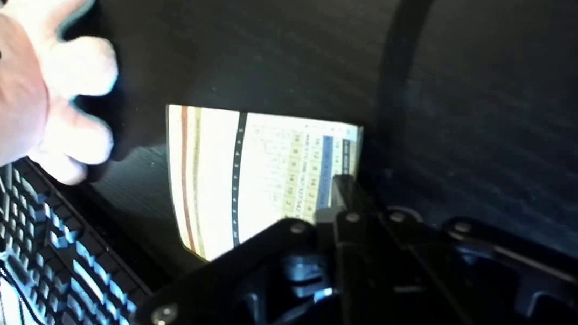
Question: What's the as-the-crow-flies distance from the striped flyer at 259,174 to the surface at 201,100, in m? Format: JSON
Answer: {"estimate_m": 0.064}

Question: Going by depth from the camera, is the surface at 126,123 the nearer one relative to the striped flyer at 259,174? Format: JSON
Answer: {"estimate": false}

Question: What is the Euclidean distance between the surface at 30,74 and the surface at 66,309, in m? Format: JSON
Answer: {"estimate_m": 0.208}

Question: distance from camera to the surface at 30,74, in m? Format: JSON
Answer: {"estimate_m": 0.273}

